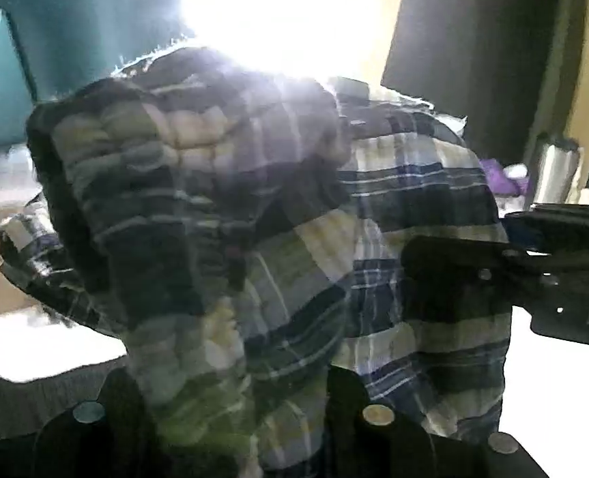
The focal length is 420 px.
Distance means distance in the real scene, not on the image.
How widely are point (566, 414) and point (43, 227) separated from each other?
0.40m

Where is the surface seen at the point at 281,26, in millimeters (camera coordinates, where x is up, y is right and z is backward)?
(223, -8, -404)

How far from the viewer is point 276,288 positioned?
86mm

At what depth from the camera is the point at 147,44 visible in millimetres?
391

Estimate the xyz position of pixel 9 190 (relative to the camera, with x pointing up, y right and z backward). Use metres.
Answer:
(0.036, -0.210, -0.258)

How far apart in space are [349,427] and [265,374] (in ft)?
0.07

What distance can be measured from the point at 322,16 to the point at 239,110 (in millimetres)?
517

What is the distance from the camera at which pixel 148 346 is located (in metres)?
0.07

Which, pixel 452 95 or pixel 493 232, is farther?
pixel 452 95

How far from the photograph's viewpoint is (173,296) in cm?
6.7

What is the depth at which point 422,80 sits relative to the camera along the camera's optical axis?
738 mm

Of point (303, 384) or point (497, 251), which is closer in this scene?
point (303, 384)

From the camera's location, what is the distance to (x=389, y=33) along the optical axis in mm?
559

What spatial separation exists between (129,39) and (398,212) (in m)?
0.36

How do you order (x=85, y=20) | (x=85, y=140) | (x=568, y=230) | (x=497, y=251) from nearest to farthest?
(x=85, y=140), (x=568, y=230), (x=497, y=251), (x=85, y=20)

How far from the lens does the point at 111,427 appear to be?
7.4 cm

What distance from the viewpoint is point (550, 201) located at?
24.80 inches

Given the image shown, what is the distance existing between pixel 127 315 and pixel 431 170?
149mm

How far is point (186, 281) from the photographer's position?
68 mm

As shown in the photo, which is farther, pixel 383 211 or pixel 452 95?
pixel 452 95

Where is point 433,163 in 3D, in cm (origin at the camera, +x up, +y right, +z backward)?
(3.3, 6.2, -17.8)

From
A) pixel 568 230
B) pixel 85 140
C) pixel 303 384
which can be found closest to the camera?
pixel 85 140

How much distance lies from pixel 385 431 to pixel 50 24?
0.45 metres
